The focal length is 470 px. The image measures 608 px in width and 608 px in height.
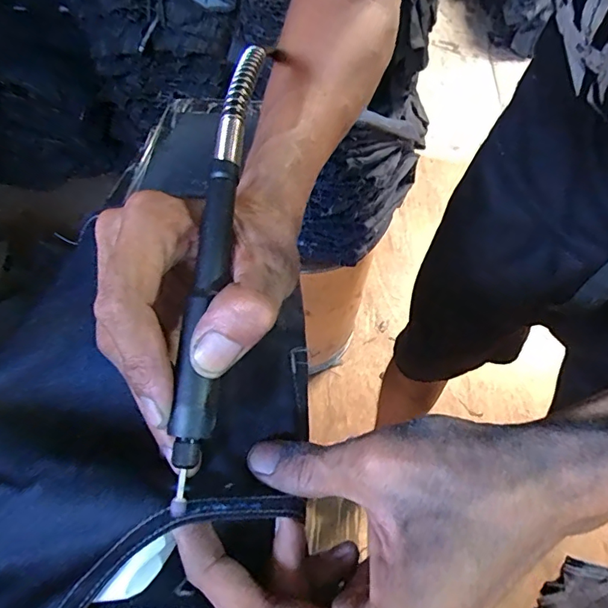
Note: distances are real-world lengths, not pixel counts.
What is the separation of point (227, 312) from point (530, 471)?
4.79 inches

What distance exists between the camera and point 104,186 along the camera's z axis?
1.899 m

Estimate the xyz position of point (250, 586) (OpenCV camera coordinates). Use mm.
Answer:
(-20, 104, 175)

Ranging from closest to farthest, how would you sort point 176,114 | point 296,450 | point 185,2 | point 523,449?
point 523,449 < point 296,450 < point 176,114 < point 185,2

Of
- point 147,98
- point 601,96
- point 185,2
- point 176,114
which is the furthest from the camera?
point 147,98

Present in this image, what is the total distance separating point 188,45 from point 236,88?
125.6 centimetres

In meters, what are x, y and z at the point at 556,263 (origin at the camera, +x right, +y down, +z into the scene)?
(0.251, -0.041, 0.472)

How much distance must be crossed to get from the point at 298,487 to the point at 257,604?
0.141ft

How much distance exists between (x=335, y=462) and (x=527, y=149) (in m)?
0.400

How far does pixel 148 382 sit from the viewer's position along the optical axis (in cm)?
17.8

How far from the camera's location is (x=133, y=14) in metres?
1.295

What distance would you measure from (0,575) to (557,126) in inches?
19.50

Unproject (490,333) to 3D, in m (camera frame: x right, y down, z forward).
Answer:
(0.233, 0.036, 0.593)

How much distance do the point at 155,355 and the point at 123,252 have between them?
0.136 feet

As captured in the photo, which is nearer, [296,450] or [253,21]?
[296,450]

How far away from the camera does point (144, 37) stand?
128.9cm

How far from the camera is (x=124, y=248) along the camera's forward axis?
0.180 m

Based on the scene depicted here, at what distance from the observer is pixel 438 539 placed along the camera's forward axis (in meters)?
0.155

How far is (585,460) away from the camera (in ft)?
0.554

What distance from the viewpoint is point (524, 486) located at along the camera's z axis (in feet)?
0.536

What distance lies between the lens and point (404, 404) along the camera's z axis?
879 mm

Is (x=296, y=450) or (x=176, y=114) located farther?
(x=176, y=114)
